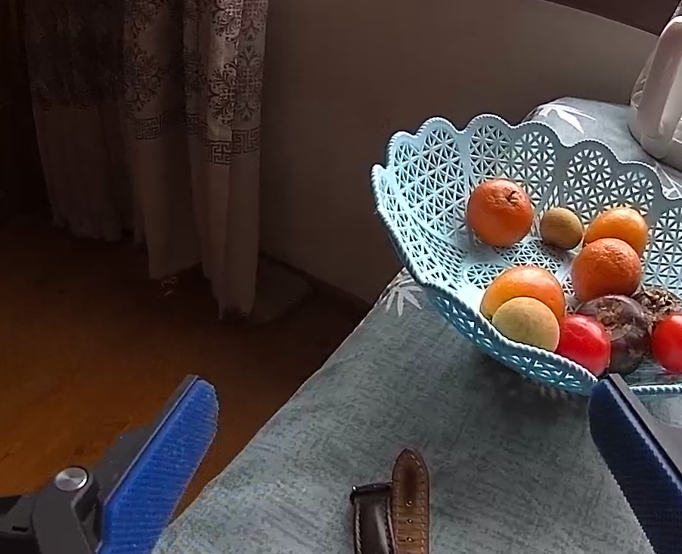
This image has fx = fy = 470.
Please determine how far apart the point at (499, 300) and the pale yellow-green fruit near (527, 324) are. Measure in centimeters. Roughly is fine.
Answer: 3 cm.
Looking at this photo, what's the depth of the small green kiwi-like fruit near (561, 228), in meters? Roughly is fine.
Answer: 0.26 m.
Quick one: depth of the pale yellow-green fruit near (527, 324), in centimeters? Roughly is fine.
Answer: 16 cm.
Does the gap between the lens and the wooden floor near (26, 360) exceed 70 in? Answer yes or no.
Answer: No.
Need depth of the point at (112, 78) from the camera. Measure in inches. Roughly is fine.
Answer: 40 in.
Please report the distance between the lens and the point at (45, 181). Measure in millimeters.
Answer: 1302 mm.
